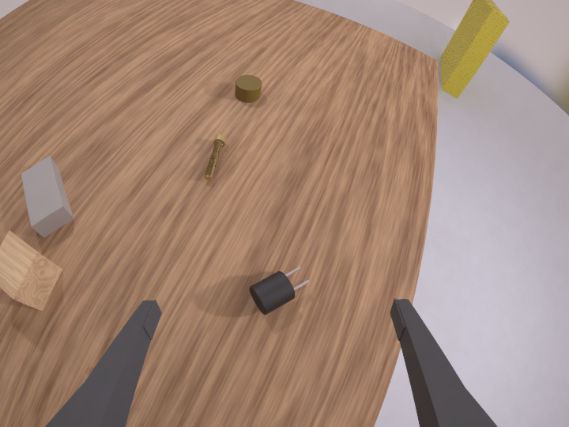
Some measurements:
From the camera's viewpoint, the farther of the charger at pixel (273, 291) and the bolt at pixel (215, 156) is the bolt.
The distance from the camera to the block at pixel (46, 198) is 21.0 cm.
The camera is separated from the cube at pixel (26, 273) by 16.1 cm.
The estimated distance from the cylinder at pixel (248, 88) to the block at pixel (46, 198) is 24.7 cm.
Between the cylinder at pixel (248, 88) and the surface at (363, 333), the lens is nearest to the surface at (363, 333).
Measured in 3D, the distance from the charger at pixel (273, 291) to the bolt at pixel (215, 156) is 14.5 cm.
